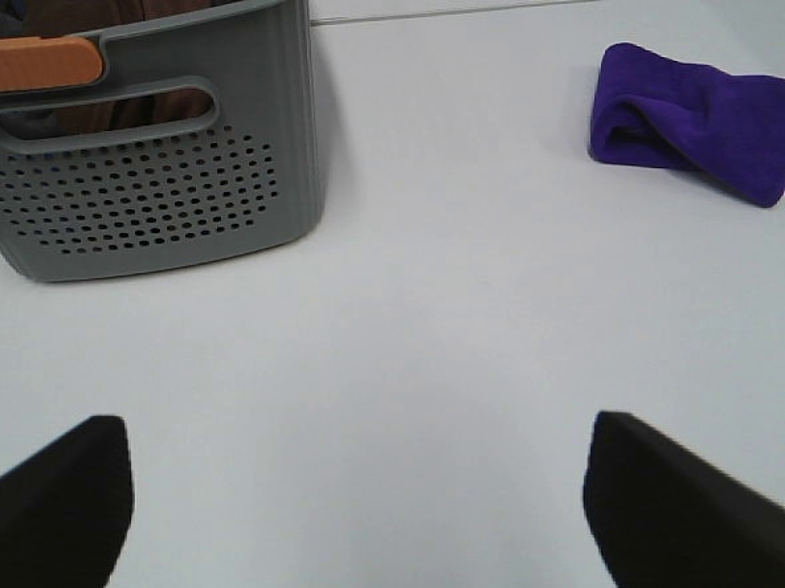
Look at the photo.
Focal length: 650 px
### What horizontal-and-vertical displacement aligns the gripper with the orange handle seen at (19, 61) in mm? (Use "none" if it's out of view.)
Left: 160 mm and up: 62 mm

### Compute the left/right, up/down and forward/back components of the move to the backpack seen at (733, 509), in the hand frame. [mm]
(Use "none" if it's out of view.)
none

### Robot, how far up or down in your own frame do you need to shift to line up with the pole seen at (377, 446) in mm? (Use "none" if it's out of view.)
none

